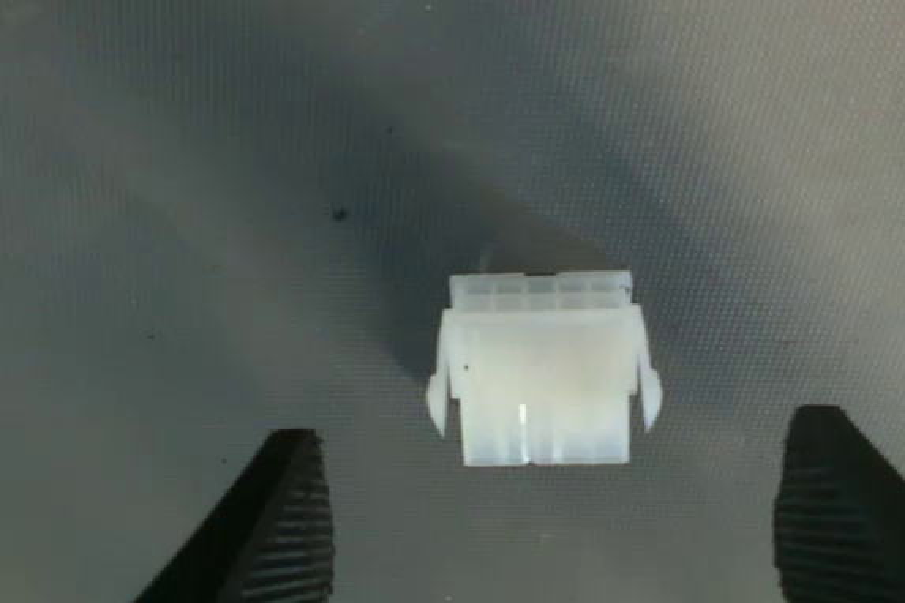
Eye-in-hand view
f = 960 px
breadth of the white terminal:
3 centimeters.
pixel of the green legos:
Green legos not found.
